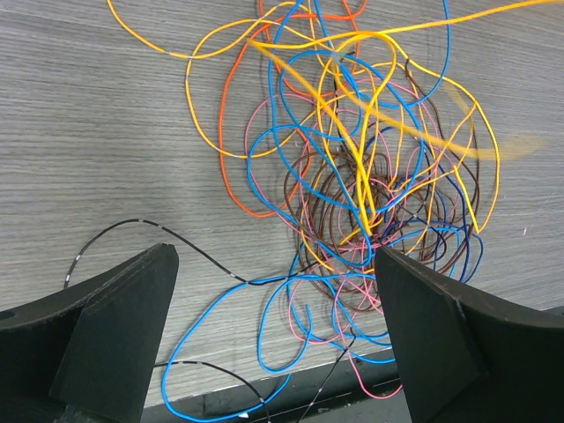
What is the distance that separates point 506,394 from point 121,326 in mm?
95

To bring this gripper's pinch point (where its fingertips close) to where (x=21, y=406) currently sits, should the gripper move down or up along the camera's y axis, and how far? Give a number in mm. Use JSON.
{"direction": "down", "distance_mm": 18}

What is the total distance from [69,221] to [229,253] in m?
0.096

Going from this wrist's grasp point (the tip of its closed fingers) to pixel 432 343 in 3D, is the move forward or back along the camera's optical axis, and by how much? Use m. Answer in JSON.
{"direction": "back", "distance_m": 0.054}

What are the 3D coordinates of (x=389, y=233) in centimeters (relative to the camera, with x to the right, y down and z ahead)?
(8.6, 1.6, 28.1)

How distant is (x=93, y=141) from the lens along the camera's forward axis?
0.193m

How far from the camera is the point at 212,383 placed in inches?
9.42

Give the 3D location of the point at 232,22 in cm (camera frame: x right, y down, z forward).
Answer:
(-3.2, -12.0, 21.6)

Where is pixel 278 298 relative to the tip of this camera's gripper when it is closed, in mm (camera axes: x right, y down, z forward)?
(0, 44, 103)

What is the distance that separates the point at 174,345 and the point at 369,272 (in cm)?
15.4

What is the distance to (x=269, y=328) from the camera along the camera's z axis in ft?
0.828

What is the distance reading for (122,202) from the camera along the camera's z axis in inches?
7.98

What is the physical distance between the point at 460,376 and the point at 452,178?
0.869 ft

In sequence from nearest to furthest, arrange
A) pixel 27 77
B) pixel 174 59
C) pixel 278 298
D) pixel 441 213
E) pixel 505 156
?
1. pixel 27 77
2. pixel 174 59
3. pixel 278 298
4. pixel 441 213
5. pixel 505 156

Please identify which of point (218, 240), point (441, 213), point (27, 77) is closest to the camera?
point (27, 77)

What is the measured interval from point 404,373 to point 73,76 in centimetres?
21.2

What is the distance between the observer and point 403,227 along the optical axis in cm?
29.3

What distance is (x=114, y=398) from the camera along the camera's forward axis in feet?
0.309

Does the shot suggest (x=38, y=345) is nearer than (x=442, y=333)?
Yes

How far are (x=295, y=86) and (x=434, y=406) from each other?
20.4cm

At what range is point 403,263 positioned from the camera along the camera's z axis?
0.388 feet

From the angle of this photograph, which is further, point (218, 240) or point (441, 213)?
point (441, 213)

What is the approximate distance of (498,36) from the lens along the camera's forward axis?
1.028 ft

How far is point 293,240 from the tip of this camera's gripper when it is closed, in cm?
10.3

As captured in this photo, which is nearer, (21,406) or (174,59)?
(21,406)

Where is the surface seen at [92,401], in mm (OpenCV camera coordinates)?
(-46, 46, 83)

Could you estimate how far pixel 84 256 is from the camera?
0.197 meters
